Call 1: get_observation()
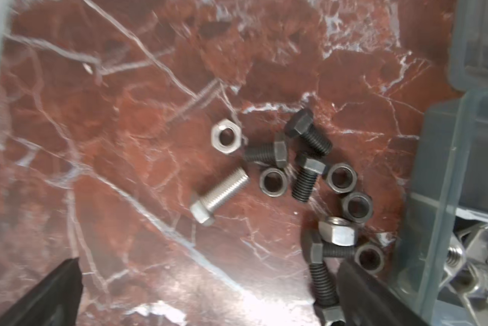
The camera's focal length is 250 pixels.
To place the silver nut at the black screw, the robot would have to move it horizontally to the right in the image.
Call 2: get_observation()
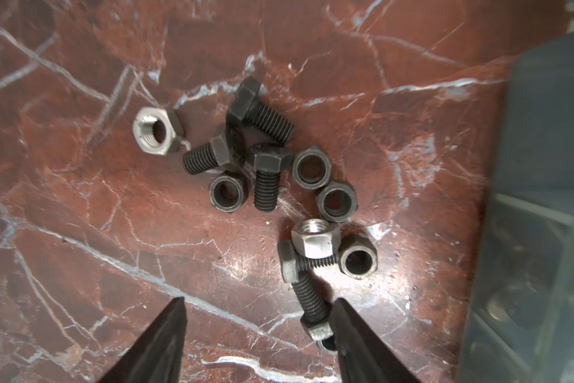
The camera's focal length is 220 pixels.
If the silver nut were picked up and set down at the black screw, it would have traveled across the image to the left.
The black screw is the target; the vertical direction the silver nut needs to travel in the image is up.
